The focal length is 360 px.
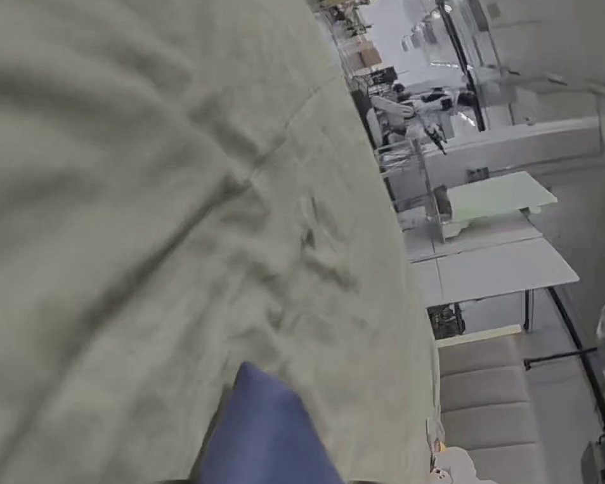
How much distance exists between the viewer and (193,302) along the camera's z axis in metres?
0.129

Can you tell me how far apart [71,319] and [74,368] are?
0.042 ft

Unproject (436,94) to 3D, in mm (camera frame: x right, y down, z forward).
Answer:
(1489, -1715, 3754)

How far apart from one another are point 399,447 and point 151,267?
445 millimetres

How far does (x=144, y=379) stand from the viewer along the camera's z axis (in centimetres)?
9.7

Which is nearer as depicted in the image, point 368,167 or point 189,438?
point 189,438

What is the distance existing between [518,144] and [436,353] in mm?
5338

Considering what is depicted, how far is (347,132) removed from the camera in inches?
25.03

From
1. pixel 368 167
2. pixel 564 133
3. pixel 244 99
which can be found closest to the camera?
pixel 244 99

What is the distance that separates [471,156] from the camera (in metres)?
5.406

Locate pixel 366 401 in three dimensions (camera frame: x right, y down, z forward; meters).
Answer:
(0.063, 0.149, 0.314)

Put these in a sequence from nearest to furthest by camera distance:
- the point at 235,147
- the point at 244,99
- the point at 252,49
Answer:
1. the point at 235,147
2. the point at 244,99
3. the point at 252,49

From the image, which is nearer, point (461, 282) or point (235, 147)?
point (235, 147)

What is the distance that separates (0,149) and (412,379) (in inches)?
28.21

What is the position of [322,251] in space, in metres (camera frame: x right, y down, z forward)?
(0.016, 0.007, 0.295)

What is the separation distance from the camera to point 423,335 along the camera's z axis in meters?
1.036

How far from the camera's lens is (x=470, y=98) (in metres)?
3.737

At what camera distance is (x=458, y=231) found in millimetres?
3836

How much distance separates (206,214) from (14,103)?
0.298ft

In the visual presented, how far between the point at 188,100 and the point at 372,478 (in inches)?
13.19

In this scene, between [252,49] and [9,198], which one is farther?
[252,49]

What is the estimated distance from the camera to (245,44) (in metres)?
0.272

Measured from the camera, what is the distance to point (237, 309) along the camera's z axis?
15.5cm
